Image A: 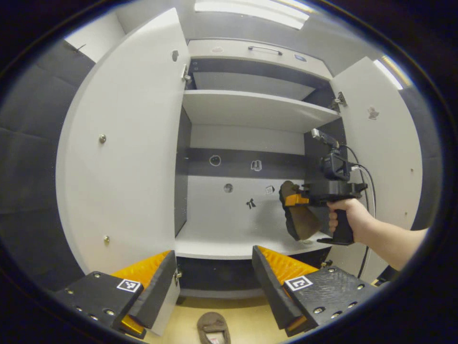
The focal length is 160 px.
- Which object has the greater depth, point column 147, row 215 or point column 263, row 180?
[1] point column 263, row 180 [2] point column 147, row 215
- 1
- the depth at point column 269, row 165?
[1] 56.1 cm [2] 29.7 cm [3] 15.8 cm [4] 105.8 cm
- 1
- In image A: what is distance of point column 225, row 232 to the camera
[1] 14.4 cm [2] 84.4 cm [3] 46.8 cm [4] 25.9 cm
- 3
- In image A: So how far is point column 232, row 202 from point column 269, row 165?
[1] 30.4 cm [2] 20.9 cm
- 2
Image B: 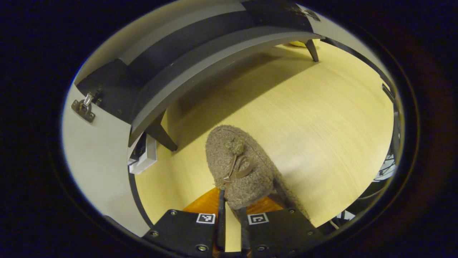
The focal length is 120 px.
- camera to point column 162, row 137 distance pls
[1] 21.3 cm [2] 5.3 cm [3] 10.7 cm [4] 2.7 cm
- 1
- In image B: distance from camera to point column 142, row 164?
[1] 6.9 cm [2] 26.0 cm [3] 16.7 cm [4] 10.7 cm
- 2
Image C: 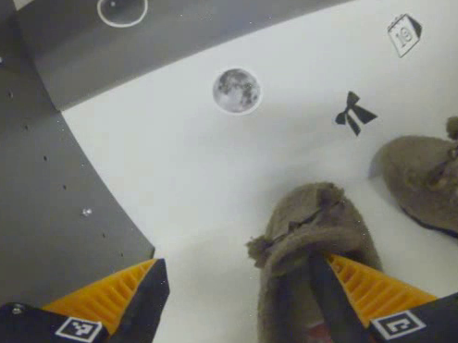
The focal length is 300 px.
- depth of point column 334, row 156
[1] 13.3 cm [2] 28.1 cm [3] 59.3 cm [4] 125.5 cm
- 2
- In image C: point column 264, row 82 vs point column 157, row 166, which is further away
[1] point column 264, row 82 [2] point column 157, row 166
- 2
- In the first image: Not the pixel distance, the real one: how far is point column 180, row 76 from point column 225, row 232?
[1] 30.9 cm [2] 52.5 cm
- 2
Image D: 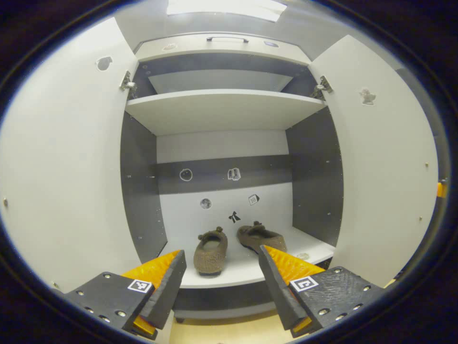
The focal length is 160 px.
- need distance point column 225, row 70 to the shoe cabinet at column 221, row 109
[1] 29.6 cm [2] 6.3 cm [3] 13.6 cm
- 3
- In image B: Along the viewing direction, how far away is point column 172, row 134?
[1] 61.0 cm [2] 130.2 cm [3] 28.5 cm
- 3
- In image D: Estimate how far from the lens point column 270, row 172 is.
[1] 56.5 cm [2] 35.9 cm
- 1
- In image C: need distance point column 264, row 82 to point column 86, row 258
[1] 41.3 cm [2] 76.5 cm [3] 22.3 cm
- 3
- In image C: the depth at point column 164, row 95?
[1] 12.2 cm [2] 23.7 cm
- 2
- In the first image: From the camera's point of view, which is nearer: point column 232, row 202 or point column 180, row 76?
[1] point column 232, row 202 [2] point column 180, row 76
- 2
